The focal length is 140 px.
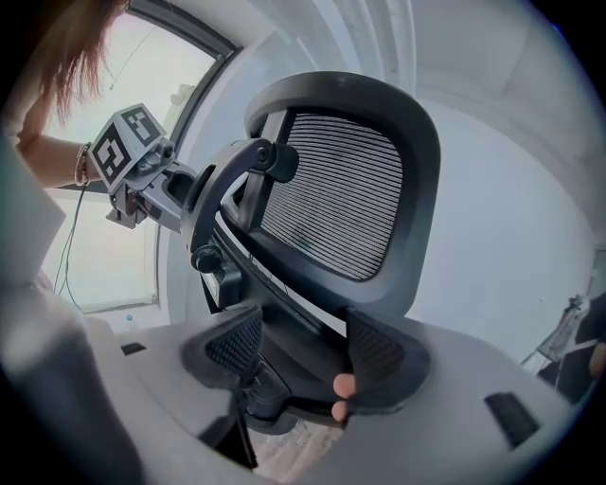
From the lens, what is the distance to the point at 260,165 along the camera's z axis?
0.332ft

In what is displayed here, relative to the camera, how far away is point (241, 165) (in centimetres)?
9.4

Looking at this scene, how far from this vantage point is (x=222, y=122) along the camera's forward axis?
1.286ft

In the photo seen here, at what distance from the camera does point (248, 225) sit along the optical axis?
118 millimetres

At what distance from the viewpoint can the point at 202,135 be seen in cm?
36.9

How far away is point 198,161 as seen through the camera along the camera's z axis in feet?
1.335

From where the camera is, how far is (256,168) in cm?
10.1

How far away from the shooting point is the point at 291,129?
0.367 ft

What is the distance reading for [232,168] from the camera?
0.090m
